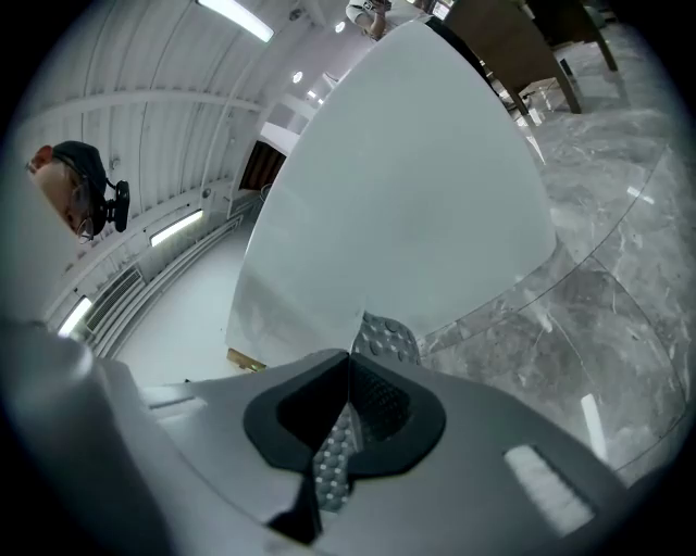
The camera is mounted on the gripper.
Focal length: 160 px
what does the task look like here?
The gripper seems to be positioned at a large pale panel, maybe to grasp or move it, but the exact task isn't clear.
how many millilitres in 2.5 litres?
2500 mL
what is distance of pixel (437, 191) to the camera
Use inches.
10 inches.
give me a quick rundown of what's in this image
A fisheye view past a grey gripper with black-edged jaws shows a large pale panel, a shiny marbled grey floor, a white ceiling with strip lights, and a person in a dark cap and glasses at the left.
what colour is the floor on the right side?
Grey, marbled
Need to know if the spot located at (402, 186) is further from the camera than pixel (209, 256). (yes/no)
No.
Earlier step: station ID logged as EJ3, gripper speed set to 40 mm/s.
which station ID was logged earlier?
EJ3
